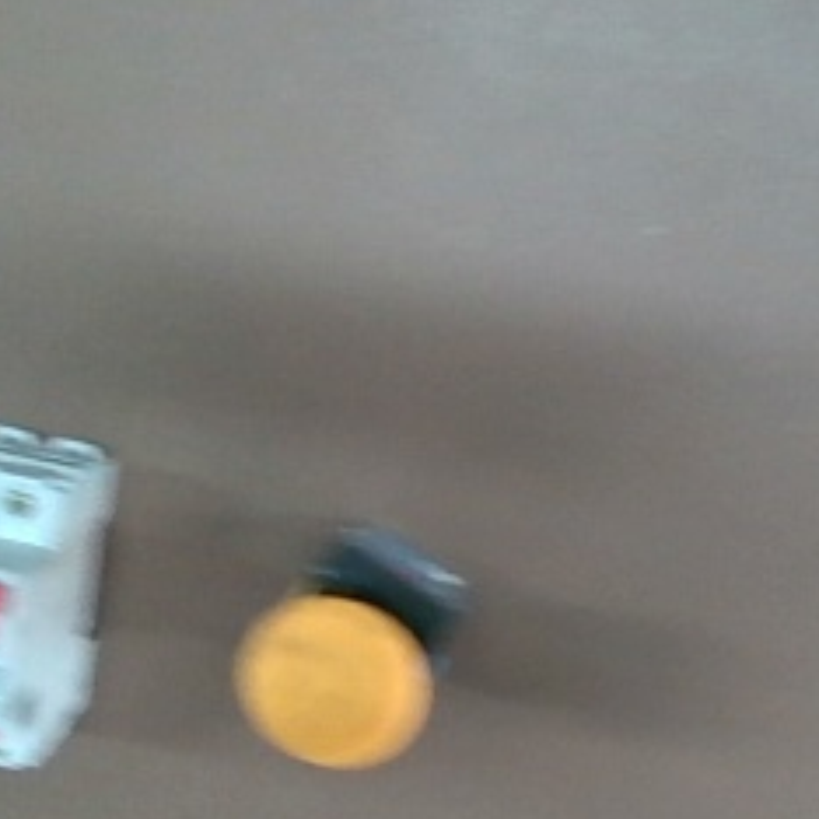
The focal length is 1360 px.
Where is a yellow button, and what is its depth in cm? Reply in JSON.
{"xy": [337, 684], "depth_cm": 29.9}
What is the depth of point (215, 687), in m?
0.383
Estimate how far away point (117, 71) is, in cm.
33.9
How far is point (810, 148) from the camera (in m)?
0.345
